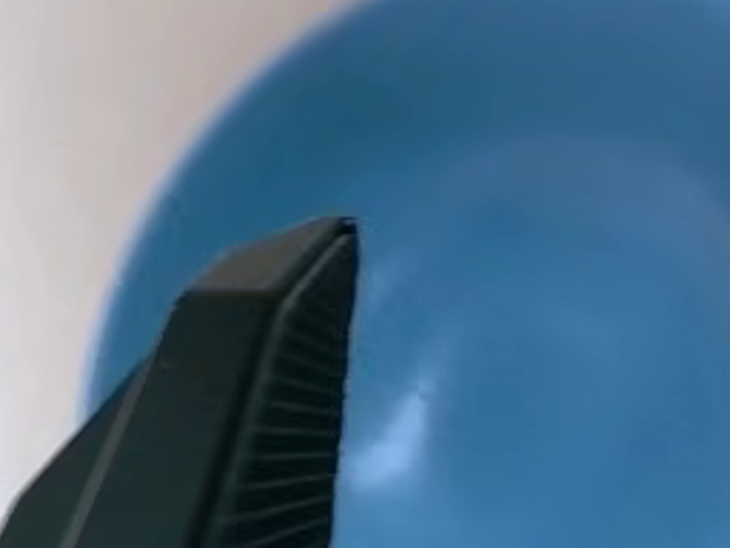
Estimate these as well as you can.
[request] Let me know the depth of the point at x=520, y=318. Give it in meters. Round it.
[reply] 0.22 meters
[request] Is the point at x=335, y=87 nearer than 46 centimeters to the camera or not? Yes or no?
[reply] Yes
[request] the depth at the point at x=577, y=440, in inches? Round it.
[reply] 8 inches
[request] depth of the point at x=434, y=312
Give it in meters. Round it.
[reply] 0.23 meters
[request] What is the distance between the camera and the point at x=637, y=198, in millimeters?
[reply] 208 millimeters
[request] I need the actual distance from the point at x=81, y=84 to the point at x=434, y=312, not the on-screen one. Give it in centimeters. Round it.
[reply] 16 centimeters
